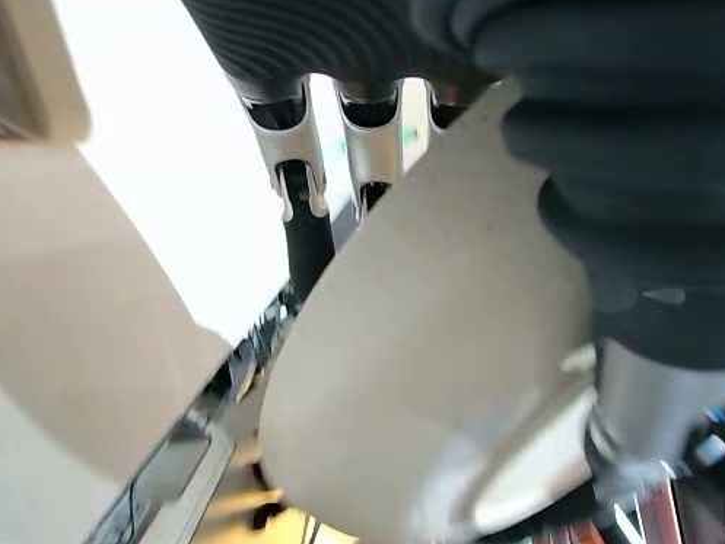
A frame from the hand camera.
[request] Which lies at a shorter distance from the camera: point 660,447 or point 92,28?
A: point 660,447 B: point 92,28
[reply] A
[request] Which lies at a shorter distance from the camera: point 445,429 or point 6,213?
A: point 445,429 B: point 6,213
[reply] A
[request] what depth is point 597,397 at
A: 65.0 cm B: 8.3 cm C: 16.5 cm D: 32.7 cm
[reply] B
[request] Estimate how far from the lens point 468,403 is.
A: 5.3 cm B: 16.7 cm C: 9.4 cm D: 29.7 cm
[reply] C
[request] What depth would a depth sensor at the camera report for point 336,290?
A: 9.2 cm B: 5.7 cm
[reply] A
